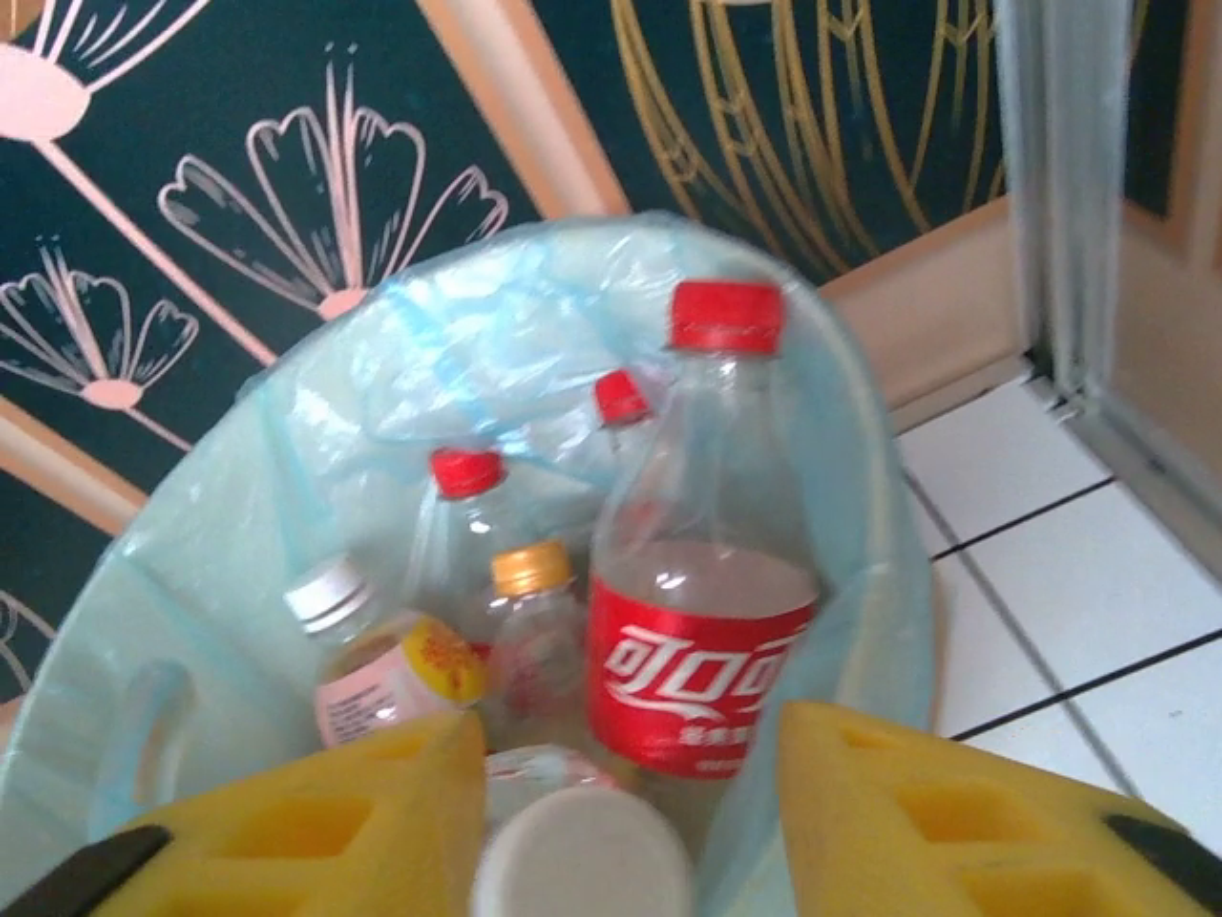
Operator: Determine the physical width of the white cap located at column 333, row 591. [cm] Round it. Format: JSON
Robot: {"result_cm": 2}
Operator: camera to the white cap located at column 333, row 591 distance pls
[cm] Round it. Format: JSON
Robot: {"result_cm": 30}
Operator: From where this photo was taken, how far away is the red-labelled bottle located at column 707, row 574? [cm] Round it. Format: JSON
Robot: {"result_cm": 20}
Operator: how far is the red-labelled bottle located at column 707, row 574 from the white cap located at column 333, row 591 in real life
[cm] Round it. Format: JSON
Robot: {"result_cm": 17}
